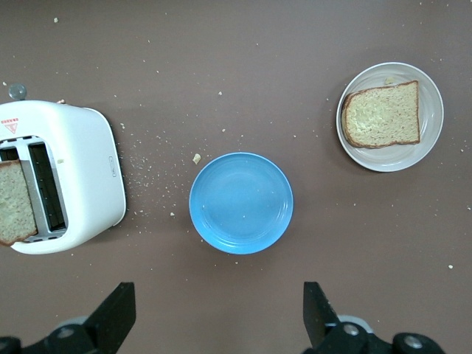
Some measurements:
**is the toaster left or right of the blue plate at (241,197) in this picture?
A. right B. left**
B.

**Considering only down and up in the image, which one backs the gripper off from the toaster?
A. down B. up**
A.

**In screen terms, is the toaster up or down from the blue plate at (241,197)?
A. down B. up**
B.

